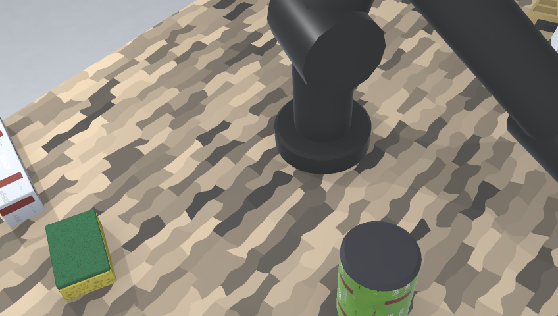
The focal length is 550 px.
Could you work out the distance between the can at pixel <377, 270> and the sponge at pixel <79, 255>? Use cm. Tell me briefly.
Estimated: 32.8 centimetres.
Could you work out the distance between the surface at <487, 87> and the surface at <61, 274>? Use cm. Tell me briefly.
Estimated: 49.3 centimetres.
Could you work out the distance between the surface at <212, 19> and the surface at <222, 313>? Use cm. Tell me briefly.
Estimated: 54.4 centimetres.
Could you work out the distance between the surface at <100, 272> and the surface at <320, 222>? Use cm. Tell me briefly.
Estimated: 25.4 centimetres.
